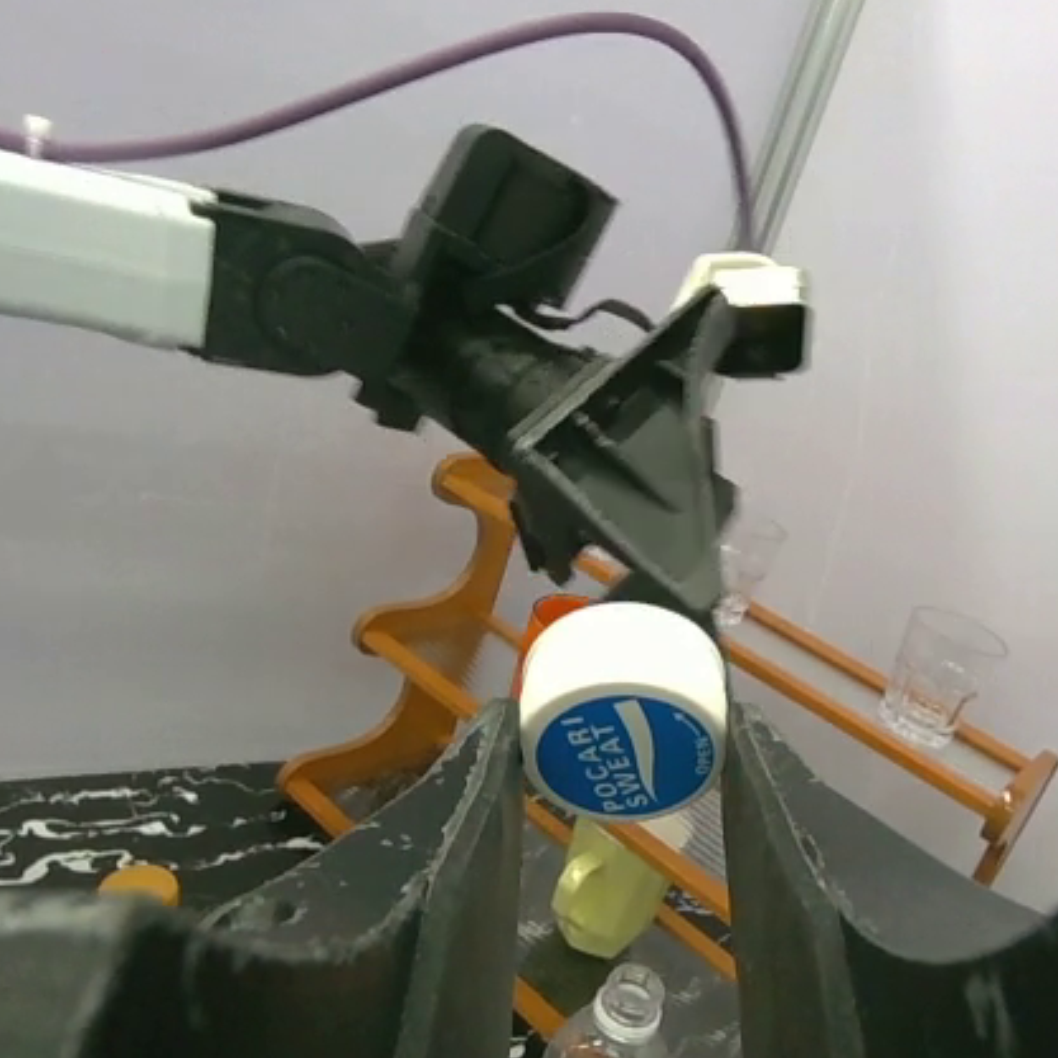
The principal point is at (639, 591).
Prompt: Relative to the camera, where is the blue label? Axes are x right, y up, z backward; units are millimeters.
Response: (-3, -22, -131)

